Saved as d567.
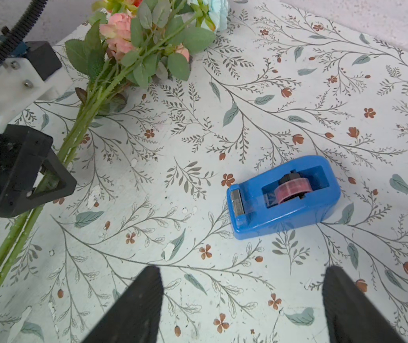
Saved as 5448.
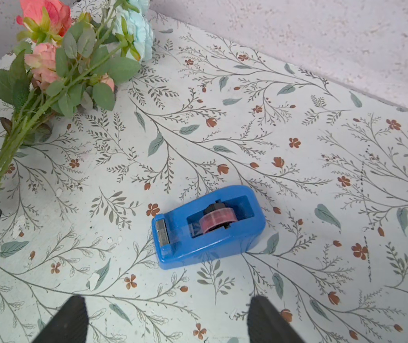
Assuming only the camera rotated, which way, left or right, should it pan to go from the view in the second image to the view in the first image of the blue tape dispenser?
Left
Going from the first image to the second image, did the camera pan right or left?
Right
